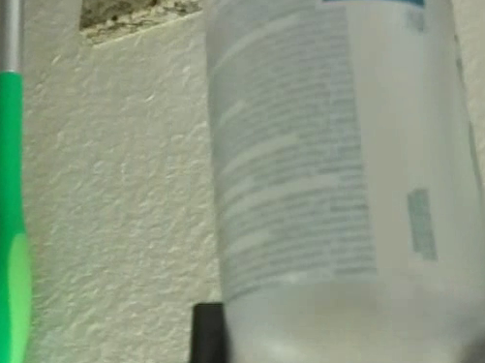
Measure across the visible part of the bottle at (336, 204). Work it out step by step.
Actual size ≈ 5.5 cm
Edges: (218, 215), (481, 192)
Apparent size = √((481 - 218)² + (215 - 192)²) = 264 px
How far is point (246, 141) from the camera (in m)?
0.150
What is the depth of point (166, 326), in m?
0.428
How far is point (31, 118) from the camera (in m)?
0.527
